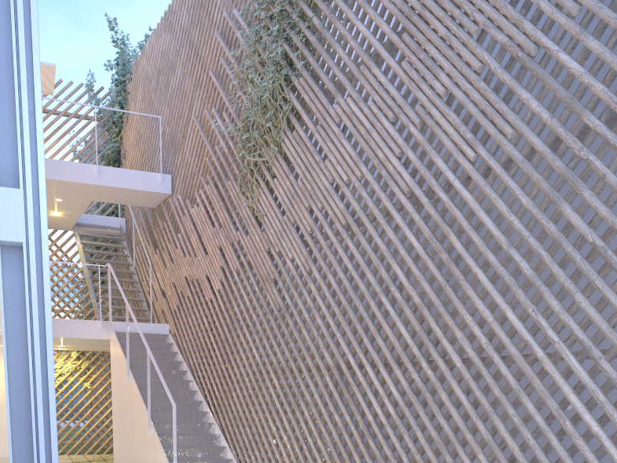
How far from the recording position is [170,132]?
675cm

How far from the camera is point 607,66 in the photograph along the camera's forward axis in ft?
13.4

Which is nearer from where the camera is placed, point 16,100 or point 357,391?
point 16,100

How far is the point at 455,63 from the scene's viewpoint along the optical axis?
3.20 m

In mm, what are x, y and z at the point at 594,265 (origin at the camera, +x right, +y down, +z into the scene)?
(1564, 194, 3825)

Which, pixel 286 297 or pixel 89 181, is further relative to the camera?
pixel 89 181

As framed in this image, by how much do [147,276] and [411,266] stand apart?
433 centimetres

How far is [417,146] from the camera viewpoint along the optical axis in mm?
3455

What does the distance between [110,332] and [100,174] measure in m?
1.37

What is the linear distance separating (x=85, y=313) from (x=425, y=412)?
5814mm

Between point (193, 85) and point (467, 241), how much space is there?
3836 millimetres

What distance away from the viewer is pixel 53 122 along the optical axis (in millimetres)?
8164

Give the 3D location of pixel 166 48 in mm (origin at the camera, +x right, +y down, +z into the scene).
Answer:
(-1311, -1534, 6980)

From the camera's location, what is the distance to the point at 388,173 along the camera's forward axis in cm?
353

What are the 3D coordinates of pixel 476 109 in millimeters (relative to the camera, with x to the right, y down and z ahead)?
(670, -440, 3041)

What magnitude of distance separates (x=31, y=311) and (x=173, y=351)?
12.3ft

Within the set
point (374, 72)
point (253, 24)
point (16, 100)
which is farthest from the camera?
point (253, 24)

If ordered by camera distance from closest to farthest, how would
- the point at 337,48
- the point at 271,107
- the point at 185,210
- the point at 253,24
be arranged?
1. the point at 337,48
2. the point at 271,107
3. the point at 253,24
4. the point at 185,210

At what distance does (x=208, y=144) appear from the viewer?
18.7 feet

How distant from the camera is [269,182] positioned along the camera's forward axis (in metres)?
4.65

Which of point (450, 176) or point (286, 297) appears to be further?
point (286, 297)

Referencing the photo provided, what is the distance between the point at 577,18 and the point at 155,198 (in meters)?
3.78

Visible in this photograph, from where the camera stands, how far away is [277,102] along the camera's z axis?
15.1ft
